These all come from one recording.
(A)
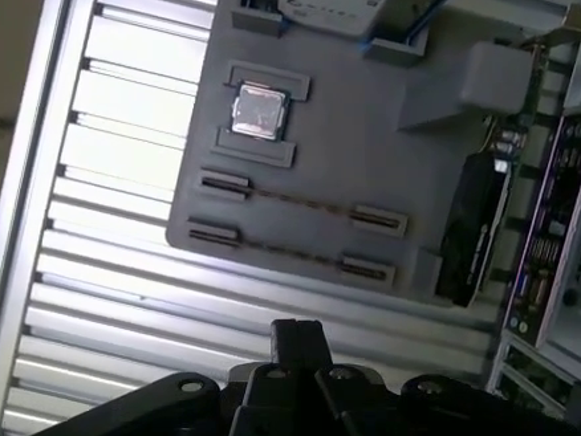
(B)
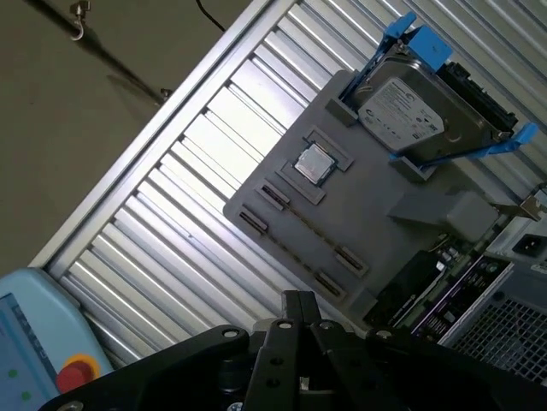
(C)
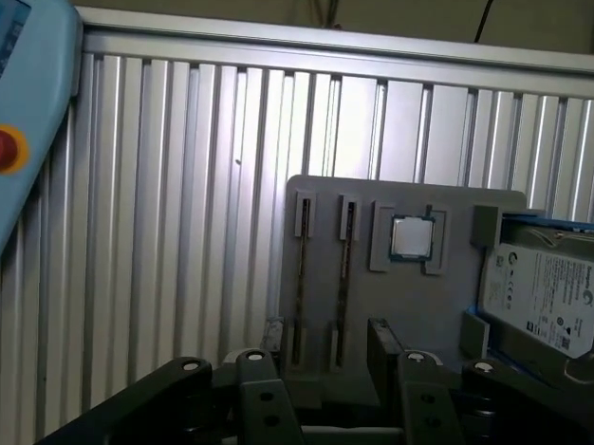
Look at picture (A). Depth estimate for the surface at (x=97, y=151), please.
About 14.4 in.
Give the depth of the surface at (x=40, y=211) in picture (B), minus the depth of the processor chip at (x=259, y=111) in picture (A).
30.6 in.
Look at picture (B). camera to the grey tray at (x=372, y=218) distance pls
About 14.6 in.
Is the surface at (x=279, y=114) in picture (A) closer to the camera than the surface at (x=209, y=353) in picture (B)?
No.
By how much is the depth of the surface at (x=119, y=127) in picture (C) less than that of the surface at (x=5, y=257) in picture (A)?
1.9 in.
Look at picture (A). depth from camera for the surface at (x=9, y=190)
About 14.2 in.
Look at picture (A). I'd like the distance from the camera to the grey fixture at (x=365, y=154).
About 14.6 in.
